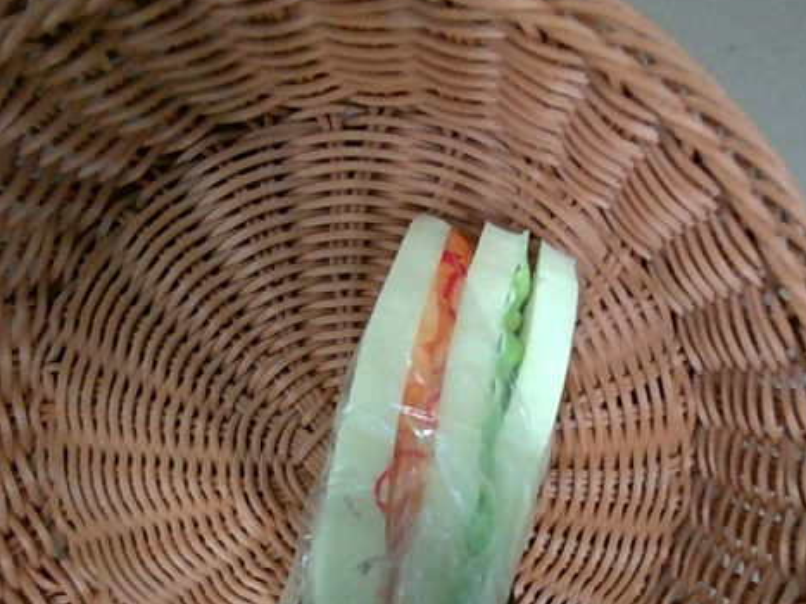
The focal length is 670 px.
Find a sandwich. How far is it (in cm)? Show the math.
Position in the image: (442, 487)
Edges: (328, 469), (531, 516)
Span in the image = sqrt((531 - 328)**2 + (516 - 469)**2) = 208 px
True span ~ 4.4 cm
Depth = focal length * true span / span in the image = 670 * 4.4 / 208 = 14.2 cm
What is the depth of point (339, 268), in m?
0.21
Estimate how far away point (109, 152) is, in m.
0.19
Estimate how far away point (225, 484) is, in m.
0.22
